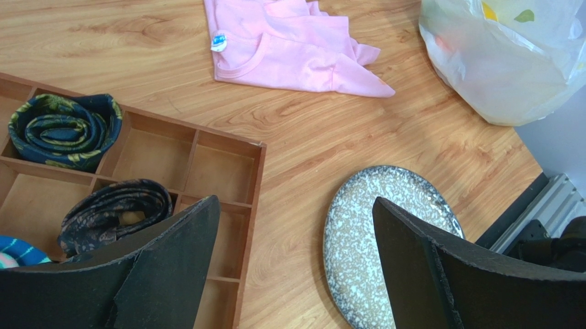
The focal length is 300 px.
From the camera's view, does the dark cloth at pixel <92, 229> sit left or right of the gripper?
A) left
B) right
A
To place the tray at pixel <204, 161> at the dark cloth at pixel <92, 229>, which direction across the image would it travel, left or right?
A) left
B) right
A
If the tray at pixel <204, 161> were slid to the dark cloth at pixel <92, 229>, which way would it move in the image, down or up?
A) up
B) down
B
Moving 41 centimetres along the pointing direction, do the gripper's fingertips overshoot the tray at pixel <204, 161>?
A) No
B) Yes
B
Does pushing the gripper 6.6 centimetres ahead make its fingertips undershoot the dark cloth at pixel <92, 229>?
A) Yes
B) No
B
